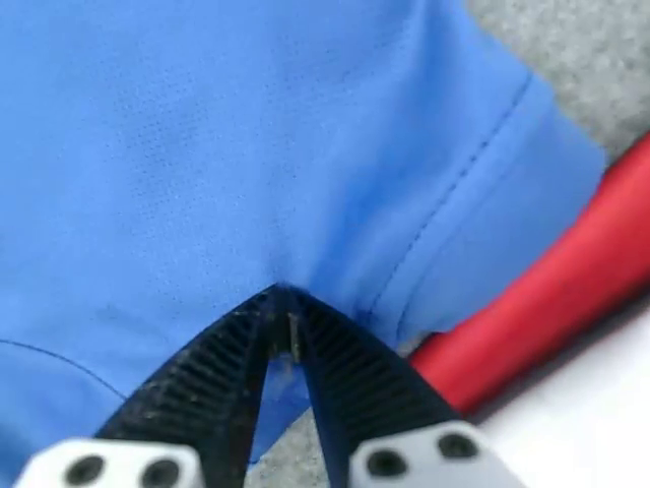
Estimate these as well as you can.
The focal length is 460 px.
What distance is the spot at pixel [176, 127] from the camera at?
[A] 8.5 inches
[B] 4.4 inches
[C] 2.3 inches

[B]

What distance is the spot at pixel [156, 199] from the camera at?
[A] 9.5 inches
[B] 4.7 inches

[B]

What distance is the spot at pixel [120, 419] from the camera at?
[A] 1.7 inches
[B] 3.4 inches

[B]

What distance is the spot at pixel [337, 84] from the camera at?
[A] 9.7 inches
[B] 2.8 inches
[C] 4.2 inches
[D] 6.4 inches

[C]

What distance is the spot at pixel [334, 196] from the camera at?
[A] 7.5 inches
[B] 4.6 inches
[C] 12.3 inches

[B]

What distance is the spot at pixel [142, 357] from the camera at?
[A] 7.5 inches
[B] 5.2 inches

[B]

